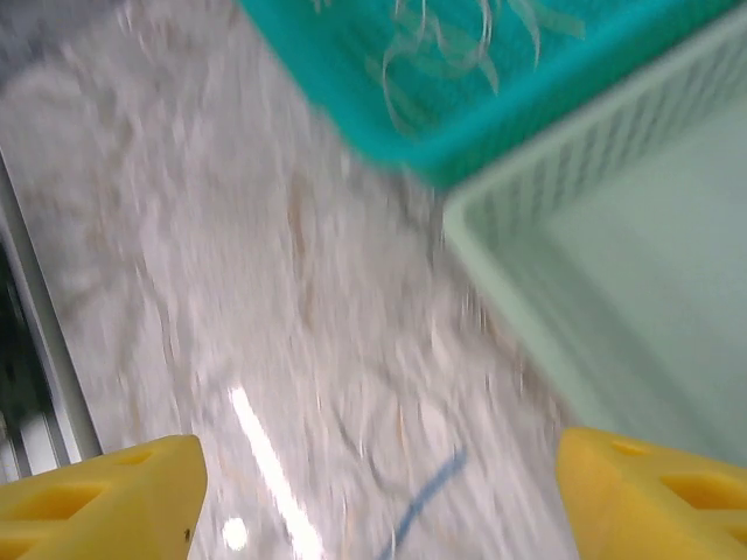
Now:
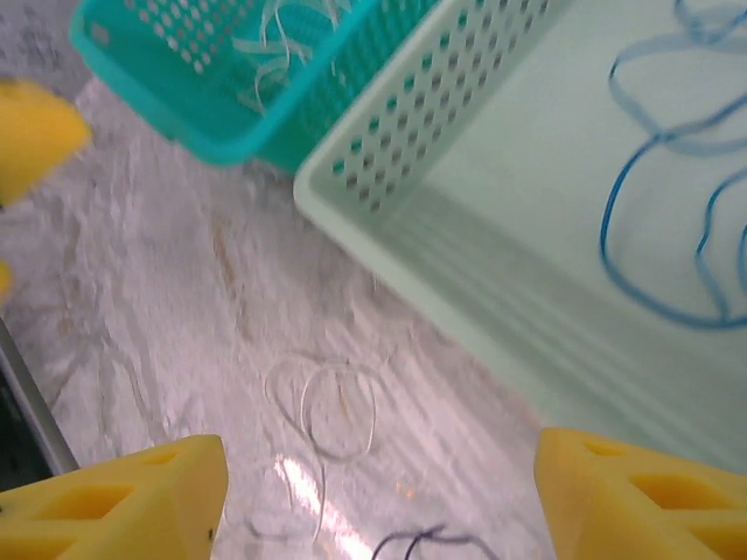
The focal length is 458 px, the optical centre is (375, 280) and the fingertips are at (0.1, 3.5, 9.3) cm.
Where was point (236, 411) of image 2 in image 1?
[277, 396]
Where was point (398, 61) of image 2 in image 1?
[586, 123]
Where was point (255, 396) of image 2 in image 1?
[302, 388]
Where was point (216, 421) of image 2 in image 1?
[253, 399]
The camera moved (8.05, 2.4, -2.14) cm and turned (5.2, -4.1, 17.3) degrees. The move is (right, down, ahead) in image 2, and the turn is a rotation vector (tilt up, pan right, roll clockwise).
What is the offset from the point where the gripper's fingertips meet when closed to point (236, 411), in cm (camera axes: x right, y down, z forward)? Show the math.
Match in image 1: (277, 396)
Lens distortion: small
With the camera's turn undone = (277, 396) rotated by (-5.2, 4.1, -17.3) degrees = (354, 459)
Parallax in x = 354 − 236 = 118 px
Pixels from centre = 354 − 375 = -21 px
Depth = (focal length × move right − pixels from centre × move ahead) / parallax = (458 × 8.05 − (-21) × (-2.14)) / 118 = (3686.9 − 44.94) / 118 = 3641.96 / 118 = 30.9 cm
Right of the camera = (x − centre x) × depth / focal length = (236 − 375) × 30.9 / 458 = -9.4 cm
Down from the camera = (y − centre y) × depth / focal length = (411 − 280) × 30.9 / 458 = 8.8 cm
From the fingertips = (right, down, depth) − fingertips = (-9.4, 8.8, 30.9) − (0.1, 3.5, 9.3) = (-9.5, 5.3, 21.6) cm
Between the fingers? no
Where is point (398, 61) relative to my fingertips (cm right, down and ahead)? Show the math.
Match in image 1: (586, 123)
Lens distortion: small
With the camera's turn undone = (586, 123) rotated by (-5.2, 4.1, -17.3) degrees = (568, 104)
Parallax in x = 568 − 398 = 170 px
Pixels from centre = 568 − 375 = 193 px
Depth = (focal length × move right − pixels from centre × move ahead) / parallax = (458 × 8.05 − 193 × (-2.14)) / 170 = (3686.9 − (-413.02)) / 170 = 4099.92 / 170 = 24.1 cm
Right of the camera ≈ 1.2 cm
Down from the camera ≈ -11.7 cm
From the fingertips = (right, down, depth) − fingertips = (1.2, -11.7, 24.1) − (0.1, 3.5, 9.3) = (1.1, -15.2, 14.8) cm
Between the fingers? no
